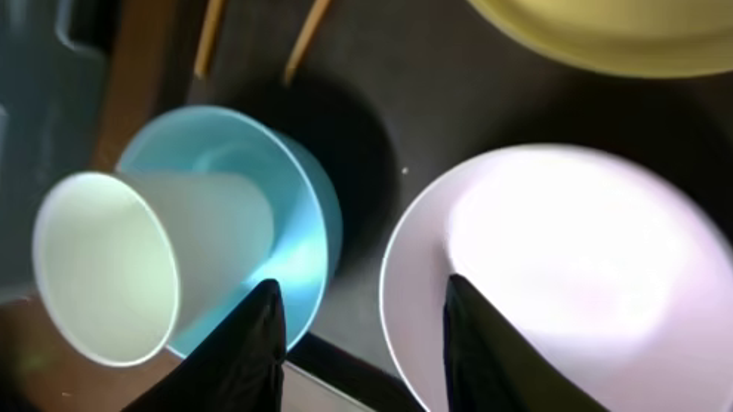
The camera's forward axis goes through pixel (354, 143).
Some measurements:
Give the coordinates of the white cup relative to where the fingertips meet when the gripper is closed, in inches, camera axes x right, y down, z forward.
(-3.9, 1.1, 4.8)
